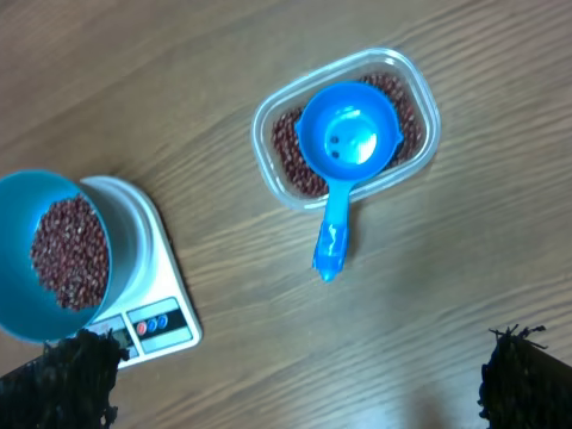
Hey, is the round deep teal-blue bowl at column 18, row 304 within 700 millimetres of your fingertips right now? Reply YES or NO.
YES
Does the TCP fall short of the small bright blue plastic scoop at column 347, row 126 after 500 millimetres along its heading? Reply YES or NO.
NO
I need to center on the small bright blue plastic scoop at column 347, row 126. Shift left or right? Use a full sentence.
The side of the gripper that the small bright blue plastic scoop at column 347, row 126 is on is the right.
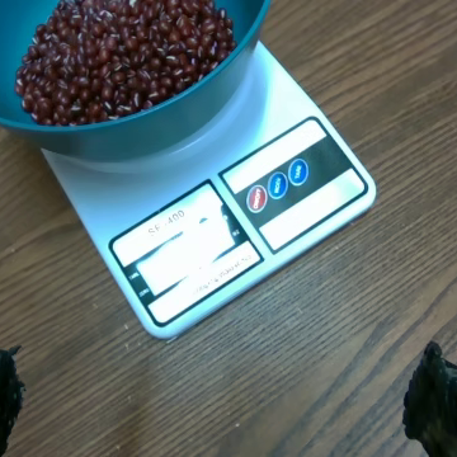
Hey, is the white scale at column 203, row 213 within 300 millimetres of your fingertips right now? Reply YES or NO.
YES
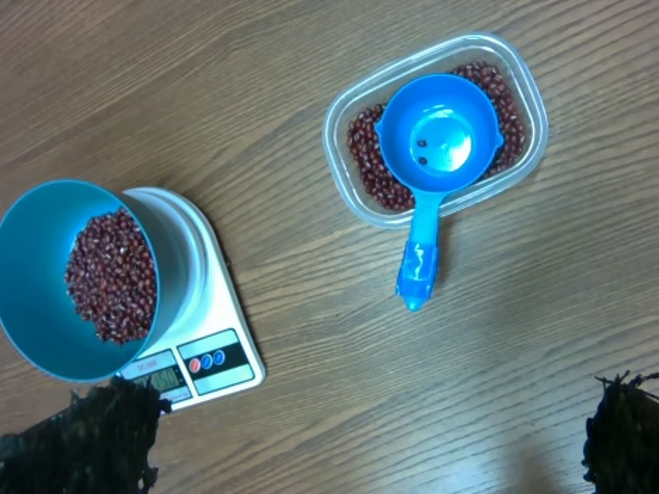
Hey, is the small bright blue plastic scoop at column 436, row 127 within 100 millimetres of your fingertips right now? Reply YES or NO.
NO
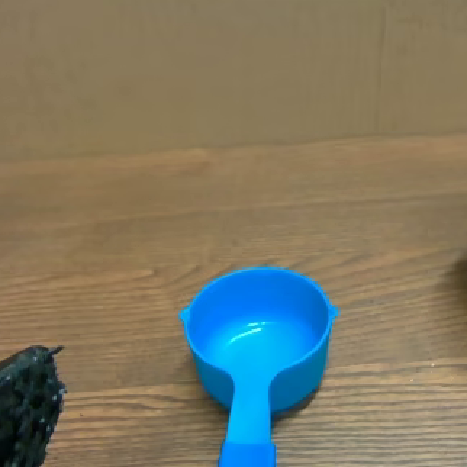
Hey, is the small bright blue scoop at column 257, row 319 within 300 millimetres of your fingertips right now? Reply YES or NO.
YES
